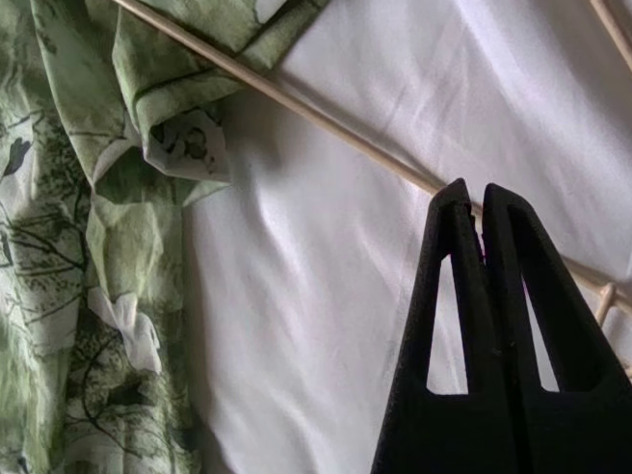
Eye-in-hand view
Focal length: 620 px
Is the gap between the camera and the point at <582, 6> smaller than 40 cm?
Yes.
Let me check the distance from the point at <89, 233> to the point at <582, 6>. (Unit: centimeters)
21.5 cm or so.
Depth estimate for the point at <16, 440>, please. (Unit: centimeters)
Estimated at 39.3 cm.
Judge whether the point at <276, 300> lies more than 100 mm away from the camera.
Yes.
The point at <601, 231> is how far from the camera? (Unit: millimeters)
Depth: 190 mm.
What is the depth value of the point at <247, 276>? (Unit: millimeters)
About 269 mm from the camera.
